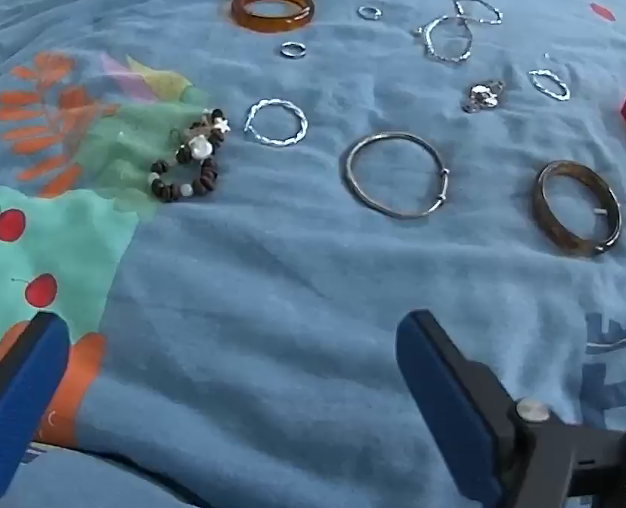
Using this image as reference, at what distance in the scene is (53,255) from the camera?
0.758 feet

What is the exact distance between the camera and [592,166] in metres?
0.306

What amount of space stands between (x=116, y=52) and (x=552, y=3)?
53.6 cm

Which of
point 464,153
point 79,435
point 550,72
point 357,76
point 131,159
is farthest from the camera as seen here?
point 550,72

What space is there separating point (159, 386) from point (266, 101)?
20.3cm

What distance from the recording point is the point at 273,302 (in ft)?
0.756

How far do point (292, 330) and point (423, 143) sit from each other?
0.163 meters

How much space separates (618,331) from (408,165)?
0.177 meters

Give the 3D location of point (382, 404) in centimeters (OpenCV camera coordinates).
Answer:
(3.4, 7.1, 20.9)

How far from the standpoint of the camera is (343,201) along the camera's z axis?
0.275m

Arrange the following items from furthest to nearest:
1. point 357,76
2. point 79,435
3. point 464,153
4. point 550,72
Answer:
point 550,72, point 357,76, point 464,153, point 79,435

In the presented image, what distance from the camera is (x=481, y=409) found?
0.269 ft

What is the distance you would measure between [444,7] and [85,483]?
1.596 ft

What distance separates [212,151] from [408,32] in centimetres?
22.5

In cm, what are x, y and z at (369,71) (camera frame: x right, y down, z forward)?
(4.7, -13.9, 33.9)

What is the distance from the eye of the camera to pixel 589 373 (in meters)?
0.229

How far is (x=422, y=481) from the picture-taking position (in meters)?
0.195

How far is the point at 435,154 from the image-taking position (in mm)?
303

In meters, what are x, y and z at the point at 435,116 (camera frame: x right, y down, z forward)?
(0.091, -0.096, 0.320)

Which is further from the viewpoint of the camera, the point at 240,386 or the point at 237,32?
the point at 237,32

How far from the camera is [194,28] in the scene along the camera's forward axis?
0.348m

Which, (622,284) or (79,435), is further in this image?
(622,284)

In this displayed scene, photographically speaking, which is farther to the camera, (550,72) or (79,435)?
(550,72)
